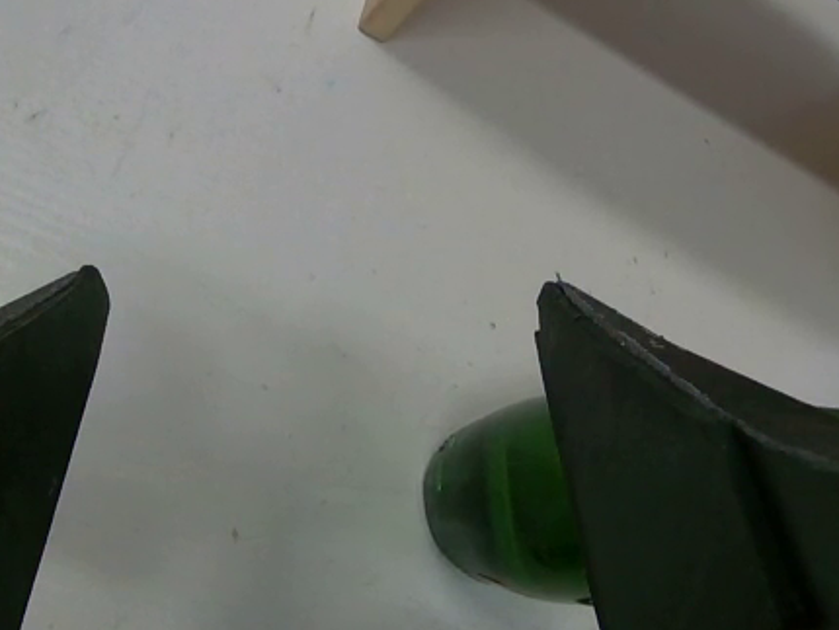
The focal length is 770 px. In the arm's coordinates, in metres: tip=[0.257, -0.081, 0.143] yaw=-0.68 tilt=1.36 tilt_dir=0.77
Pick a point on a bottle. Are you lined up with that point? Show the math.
Bottle: pixel (500, 517)
Where the gripper would land if it went straight down: (140, 409)
Gap right in the image ~ 0.106 m
Gap up in the image ~ -0.033 m
Image right, in the arm's axes = (cos(yaw), sin(yaw)) = (cos(-0.68), sin(-0.68)) = (0.778, -0.629)
Image up, in the arm's axes = (-sin(yaw), cos(yaw)) = (0.629, 0.778)
Move = gap right * image right + gap up * image up = 0.106 * (0.778, -0.629) + (-0.033) * (0.629, 0.778) = (0.062, -0.092) m
New position = tip + move = (0.257, -0.081) + (0.062, -0.092) = (0.319, -0.173) m
Distance to move = sqrt(0.062**2 + (-0.092)**2) = 0.111 m
Lined up (within 0.02 m)? 0.111 >= 0.02, so no
